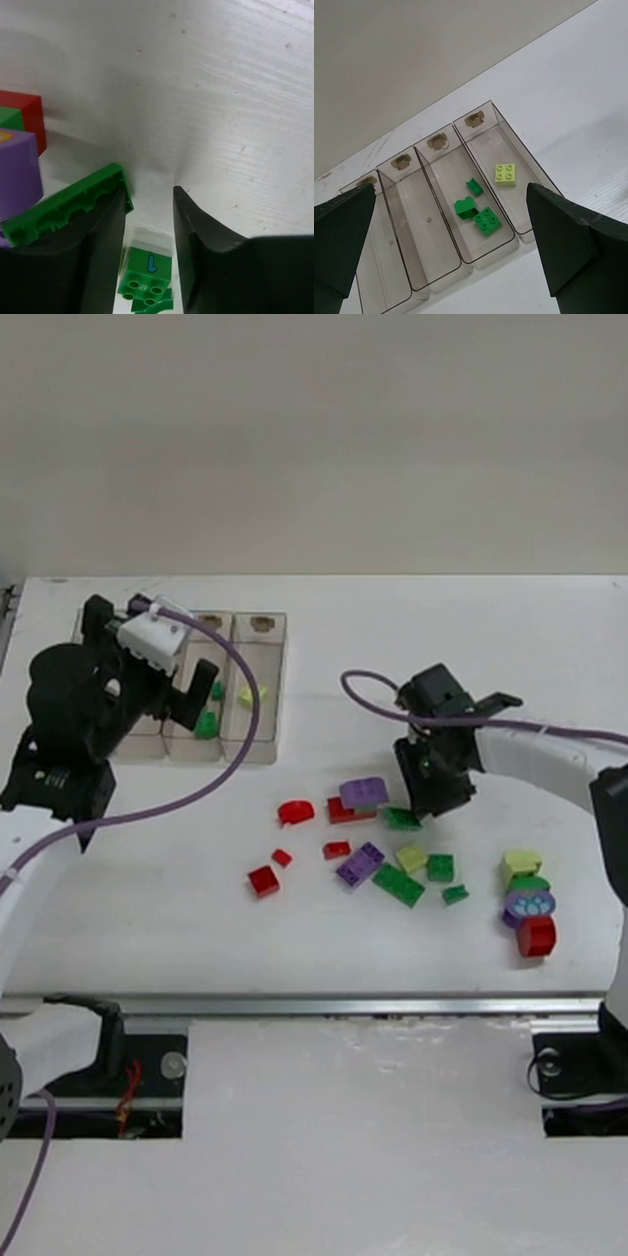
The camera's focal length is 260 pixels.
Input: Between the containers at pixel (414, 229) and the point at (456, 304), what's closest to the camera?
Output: the point at (456, 304)
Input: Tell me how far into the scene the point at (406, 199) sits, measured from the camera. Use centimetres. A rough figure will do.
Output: about 48 cm
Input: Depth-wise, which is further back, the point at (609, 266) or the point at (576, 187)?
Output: the point at (576, 187)
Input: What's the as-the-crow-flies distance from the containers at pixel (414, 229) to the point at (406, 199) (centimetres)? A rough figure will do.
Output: about 6 cm
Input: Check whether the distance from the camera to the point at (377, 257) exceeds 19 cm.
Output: yep
